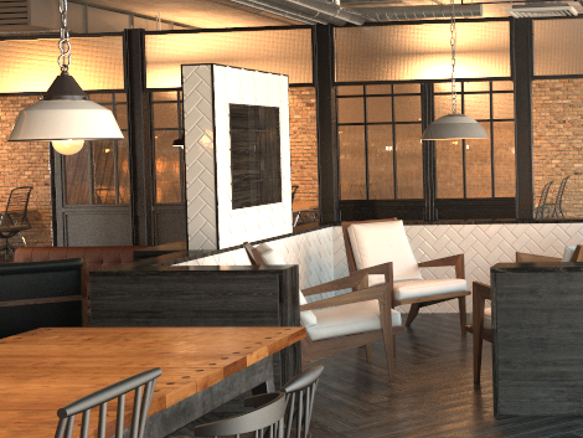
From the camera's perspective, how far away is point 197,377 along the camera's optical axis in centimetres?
349

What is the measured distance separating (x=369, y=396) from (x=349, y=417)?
0.48 m

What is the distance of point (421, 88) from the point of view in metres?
11.1

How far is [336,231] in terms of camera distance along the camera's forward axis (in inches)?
379

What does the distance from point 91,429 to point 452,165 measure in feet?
27.7

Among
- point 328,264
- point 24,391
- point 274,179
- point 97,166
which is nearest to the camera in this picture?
point 24,391

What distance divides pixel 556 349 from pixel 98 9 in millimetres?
7715

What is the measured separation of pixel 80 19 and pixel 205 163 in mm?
4566

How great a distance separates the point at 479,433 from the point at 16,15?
7.15 meters

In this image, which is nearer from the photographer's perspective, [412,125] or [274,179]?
[274,179]

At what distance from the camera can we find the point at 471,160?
10.9m

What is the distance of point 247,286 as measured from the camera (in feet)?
20.3

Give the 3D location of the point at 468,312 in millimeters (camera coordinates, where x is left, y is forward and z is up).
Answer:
(-1569, 9228, -842)

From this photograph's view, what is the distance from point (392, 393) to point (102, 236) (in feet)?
22.2

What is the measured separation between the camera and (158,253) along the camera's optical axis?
771 cm

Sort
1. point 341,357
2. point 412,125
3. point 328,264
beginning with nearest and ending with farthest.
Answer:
1. point 341,357
2. point 328,264
3. point 412,125

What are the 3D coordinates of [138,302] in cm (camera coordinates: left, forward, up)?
(84, 644, -48)

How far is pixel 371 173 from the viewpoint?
1136 cm

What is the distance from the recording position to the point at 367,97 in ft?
37.1

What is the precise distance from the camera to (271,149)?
8.38 meters

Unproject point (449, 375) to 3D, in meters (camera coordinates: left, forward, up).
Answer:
(-1.03, 6.78, -1.03)

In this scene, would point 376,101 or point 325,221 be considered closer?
point 325,221

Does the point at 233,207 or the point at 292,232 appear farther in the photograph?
the point at 292,232
